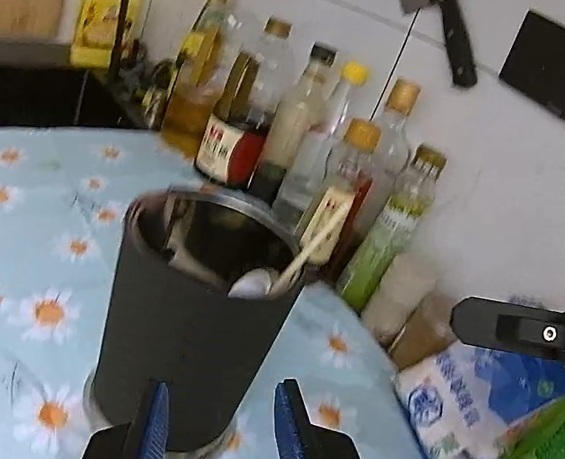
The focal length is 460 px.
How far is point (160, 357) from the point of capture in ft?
0.75

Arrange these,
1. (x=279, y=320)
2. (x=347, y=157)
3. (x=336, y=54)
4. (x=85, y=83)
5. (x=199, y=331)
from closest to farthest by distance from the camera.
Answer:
(x=199, y=331), (x=279, y=320), (x=347, y=157), (x=336, y=54), (x=85, y=83)

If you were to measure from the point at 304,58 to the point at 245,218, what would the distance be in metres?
0.44

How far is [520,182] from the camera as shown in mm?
422

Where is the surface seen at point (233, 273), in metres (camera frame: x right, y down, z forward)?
(-0.033, 0.030, 0.307)

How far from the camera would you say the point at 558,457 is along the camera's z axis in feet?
1.08

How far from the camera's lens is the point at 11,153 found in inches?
21.48

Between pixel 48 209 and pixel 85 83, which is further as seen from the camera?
pixel 85 83

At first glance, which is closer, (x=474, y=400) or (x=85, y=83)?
(x=474, y=400)

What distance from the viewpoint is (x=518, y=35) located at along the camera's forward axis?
15.72 inches

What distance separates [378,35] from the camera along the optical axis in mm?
547

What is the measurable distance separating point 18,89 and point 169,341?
3.110ft

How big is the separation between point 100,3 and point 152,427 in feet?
3.55

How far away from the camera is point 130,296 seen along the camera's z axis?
22.5 centimetres

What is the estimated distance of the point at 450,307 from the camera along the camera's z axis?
44.9cm

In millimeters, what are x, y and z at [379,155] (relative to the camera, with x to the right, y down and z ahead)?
(107, -82, 490)

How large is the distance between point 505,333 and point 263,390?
262 mm

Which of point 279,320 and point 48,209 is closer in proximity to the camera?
point 279,320

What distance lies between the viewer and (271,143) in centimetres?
61.0

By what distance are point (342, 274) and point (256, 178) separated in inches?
7.41

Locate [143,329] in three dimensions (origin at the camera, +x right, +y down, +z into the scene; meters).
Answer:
(-0.072, 0.052, 0.227)

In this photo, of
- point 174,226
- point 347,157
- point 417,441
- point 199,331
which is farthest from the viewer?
point 347,157

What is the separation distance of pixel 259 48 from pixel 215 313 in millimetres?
483
